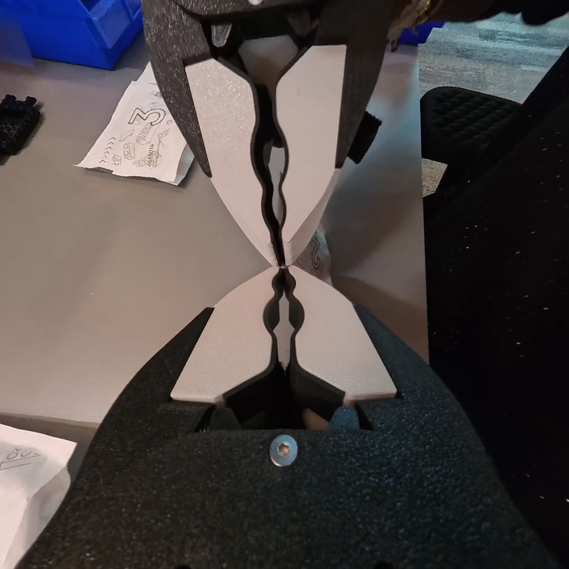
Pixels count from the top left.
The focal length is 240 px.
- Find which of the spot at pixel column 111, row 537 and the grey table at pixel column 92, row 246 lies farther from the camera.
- the grey table at pixel column 92, row 246
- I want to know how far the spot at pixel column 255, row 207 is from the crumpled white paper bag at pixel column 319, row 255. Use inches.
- 4 in
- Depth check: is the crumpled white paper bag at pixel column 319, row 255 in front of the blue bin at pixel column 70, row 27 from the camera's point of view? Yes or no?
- yes
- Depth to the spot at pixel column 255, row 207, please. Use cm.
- 11 cm
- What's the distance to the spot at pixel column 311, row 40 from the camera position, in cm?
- 9 cm
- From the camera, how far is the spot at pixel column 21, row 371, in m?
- 0.18 m
